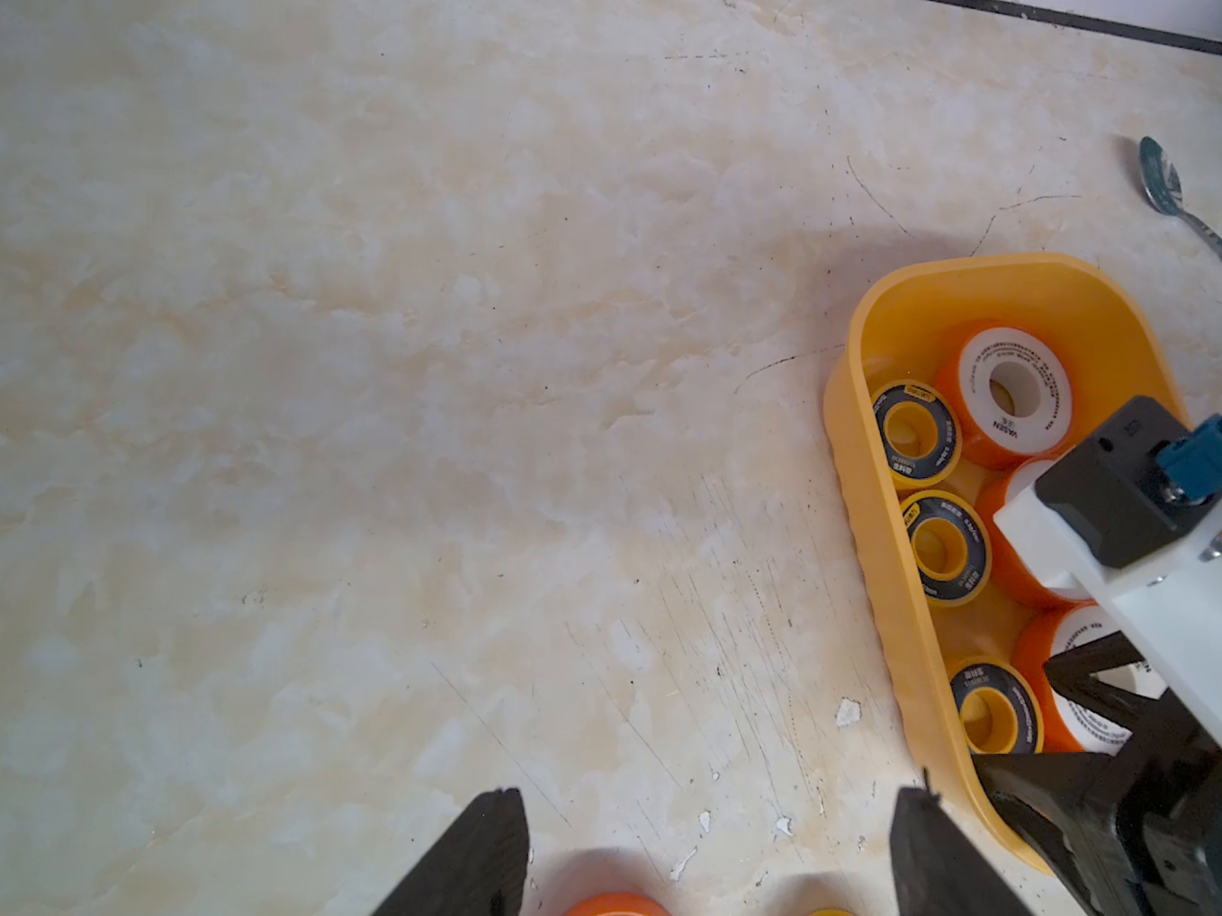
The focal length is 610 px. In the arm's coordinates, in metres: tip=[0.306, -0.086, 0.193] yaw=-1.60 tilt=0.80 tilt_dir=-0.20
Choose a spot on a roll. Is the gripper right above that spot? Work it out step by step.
Roll: pixel (1002, 385)
Where the gripper would land: (624, 744)
Offset right in the picture: about 0.200 m
Offset up in the picture: about 0.169 m
Picture right, in the arm's axes = (cos(yaw), sin(yaw)) = (cos(-1.60), sin(-1.60)) = (-0.029, -1.000)
Picture up, in the arm's axes = (-sin(yaw), cos(yaw)) = (1.000, -0.029)
Move = offset right * picture right + offset up * picture up = 0.200 * (-0.029, -1.000) + 0.169 * (1.000, -0.029) = (0.163, -0.205) m
Goal = tip + move = (0.306, -0.086) + (0.163, -0.205) = (0.469, -0.291) m
Distance to move = sqrt(0.163^2 + (-0.205)^2) = 0.262 m
Lined up (within 0.02 m)? 0.262 >= 0.02, so no
